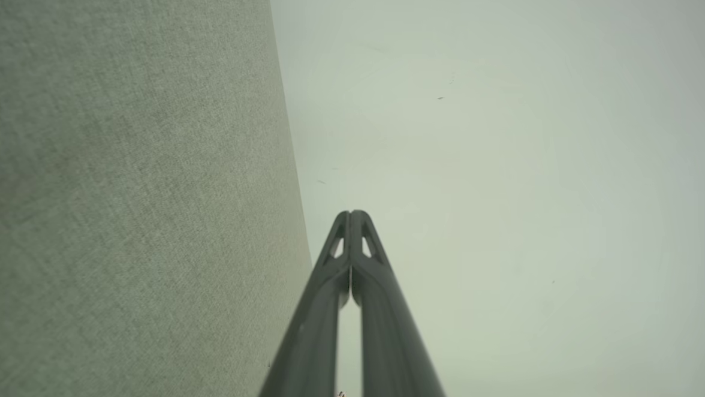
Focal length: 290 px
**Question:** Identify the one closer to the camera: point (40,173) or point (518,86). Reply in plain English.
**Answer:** I'd say point (40,173).

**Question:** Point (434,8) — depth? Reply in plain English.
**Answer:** Somewhere near 17.5 inches.

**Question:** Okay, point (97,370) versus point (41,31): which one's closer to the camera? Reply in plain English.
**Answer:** It's point (41,31).

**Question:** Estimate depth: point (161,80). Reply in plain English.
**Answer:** Roughly 7.5 inches.

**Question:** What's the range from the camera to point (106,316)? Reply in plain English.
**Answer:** 5.6 inches, roughly.

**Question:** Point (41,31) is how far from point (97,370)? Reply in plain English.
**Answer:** About 6.4 inches apart.

